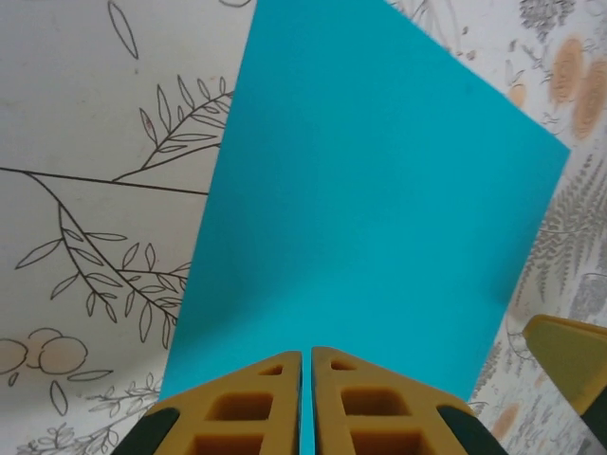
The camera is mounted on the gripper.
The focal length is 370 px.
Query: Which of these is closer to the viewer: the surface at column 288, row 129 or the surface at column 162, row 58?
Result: the surface at column 162, row 58
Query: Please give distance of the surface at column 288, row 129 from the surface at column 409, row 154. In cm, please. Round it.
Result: about 5 centimeters
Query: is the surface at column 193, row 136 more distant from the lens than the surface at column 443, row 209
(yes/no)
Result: no
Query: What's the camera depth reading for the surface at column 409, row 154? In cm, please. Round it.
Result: about 12 centimeters
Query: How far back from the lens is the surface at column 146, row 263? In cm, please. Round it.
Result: about 8 centimeters
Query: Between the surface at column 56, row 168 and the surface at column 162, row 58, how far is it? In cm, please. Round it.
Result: about 3 centimeters
